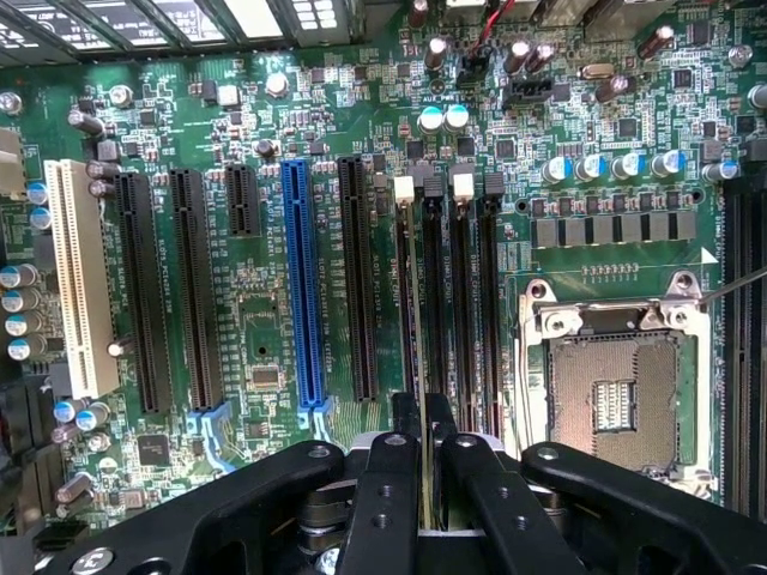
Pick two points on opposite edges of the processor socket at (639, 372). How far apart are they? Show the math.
Real size ≈ 7.7 cm
Opposite edges: (515, 371), (711, 374)
Apparent size = sqrt((711 - 515)^2 + (374 - 371)^2) = 196 px
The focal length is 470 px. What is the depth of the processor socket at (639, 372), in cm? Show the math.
Distance = focal length * real size / apparent size = 470 * 7.7 / 196 = 18.5 cm
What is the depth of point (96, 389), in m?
0.170
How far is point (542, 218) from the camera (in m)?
0.177
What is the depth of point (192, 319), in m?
0.175
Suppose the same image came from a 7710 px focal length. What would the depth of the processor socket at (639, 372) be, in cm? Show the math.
Distance = focal length * real size / apparent size = 7710 * 7.7 / 196 = 302.9 cm
